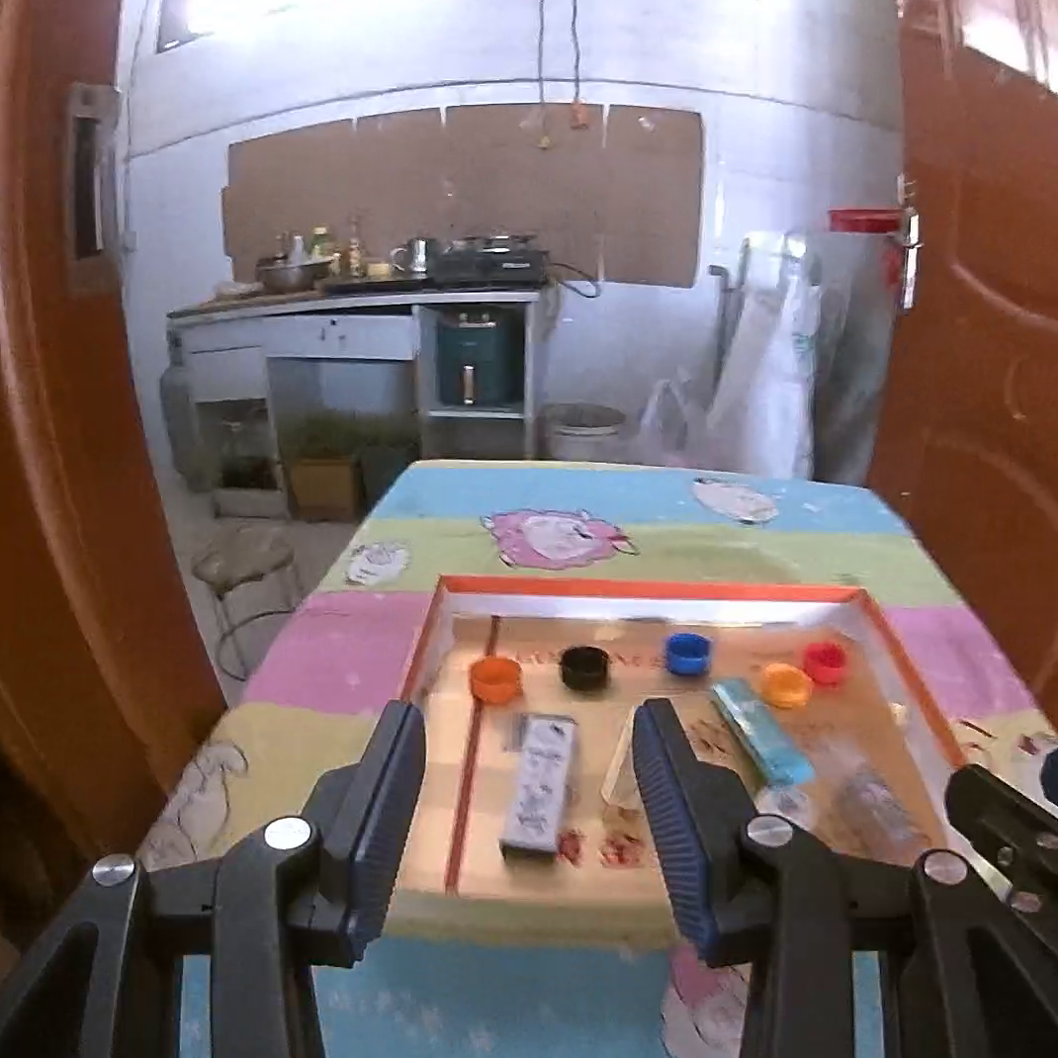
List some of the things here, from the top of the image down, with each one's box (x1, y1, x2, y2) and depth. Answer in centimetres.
- black gas stove: [429, 235, 549, 287], 150.0 cm
- white bucket: [542, 403, 627, 463], 186.7 cm
- metal stool: [190, 522, 304, 681], 124.5 cm
- shallow tray with orange rim: [391, 575, 962, 946], 37.9 cm
- blue bottle cap: [664, 632, 712, 677], 36.8 cm
- red bottle cap: [803, 641, 847, 688], 35.7 cm
- black bottle cap: [561, 646, 609, 692], 34.9 cm
- orange bottle cap: [469, 656, 521, 705], 33.8 cm
- orange bottle cap: [759, 662, 813, 710], 33.0 cm
- teal rectangular box: [711, 677, 815, 786], 26.9 cm
- white rectangular box: [500, 714, 576, 858], 26.1 cm
- clear plastic bottle: [807, 736, 933, 866], 24.8 cm

